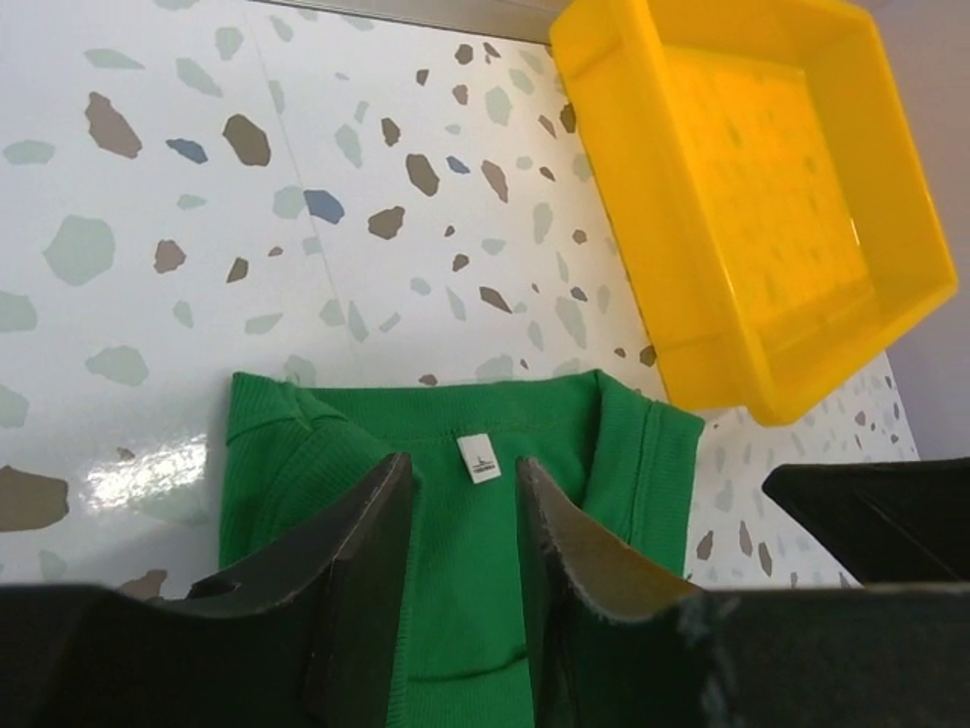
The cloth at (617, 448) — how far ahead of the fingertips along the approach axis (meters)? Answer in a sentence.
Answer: The axial distance from the jaws to the cloth is 0.06 m.
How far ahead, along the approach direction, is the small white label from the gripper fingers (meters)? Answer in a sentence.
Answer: To be level with the small white label, the gripper must still advance 0.05 m.
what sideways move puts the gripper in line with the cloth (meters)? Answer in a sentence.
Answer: To line the gripper up with the cloth, it needs to move 0.06 m right.
